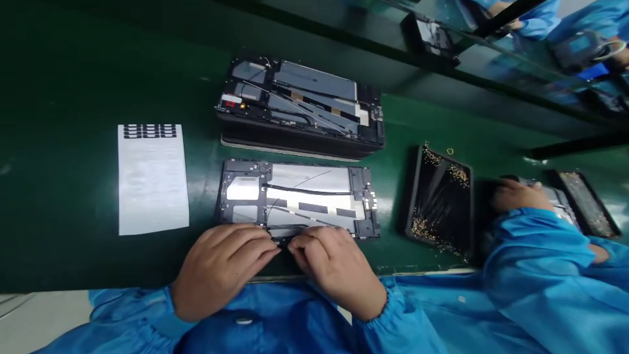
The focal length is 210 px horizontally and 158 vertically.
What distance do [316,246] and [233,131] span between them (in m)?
0.22

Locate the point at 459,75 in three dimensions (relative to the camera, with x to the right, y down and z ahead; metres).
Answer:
(0.486, -0.458, 0.721)

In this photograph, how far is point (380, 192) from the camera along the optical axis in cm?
43.3

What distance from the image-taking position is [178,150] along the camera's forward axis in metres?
0.27

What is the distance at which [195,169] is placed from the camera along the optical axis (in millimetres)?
278

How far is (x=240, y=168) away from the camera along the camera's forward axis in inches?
10.94

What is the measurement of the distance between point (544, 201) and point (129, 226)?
2.286 feet

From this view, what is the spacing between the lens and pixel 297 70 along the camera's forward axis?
0.29 meters

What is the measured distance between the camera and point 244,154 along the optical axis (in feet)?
1.02

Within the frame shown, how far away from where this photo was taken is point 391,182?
0.44m

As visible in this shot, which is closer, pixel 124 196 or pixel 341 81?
pixel 124 196

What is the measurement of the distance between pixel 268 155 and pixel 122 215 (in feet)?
0.71

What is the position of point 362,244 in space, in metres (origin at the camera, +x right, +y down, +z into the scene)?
(0.077, 0.147, 0.370)

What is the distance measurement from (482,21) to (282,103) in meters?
1.17

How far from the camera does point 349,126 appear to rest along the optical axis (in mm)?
301

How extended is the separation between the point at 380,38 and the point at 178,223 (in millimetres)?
1039

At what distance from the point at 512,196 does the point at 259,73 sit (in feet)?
1.91

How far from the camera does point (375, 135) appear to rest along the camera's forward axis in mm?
313

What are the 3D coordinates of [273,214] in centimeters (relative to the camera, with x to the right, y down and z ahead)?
(-5.7, 6.8, 28.7)
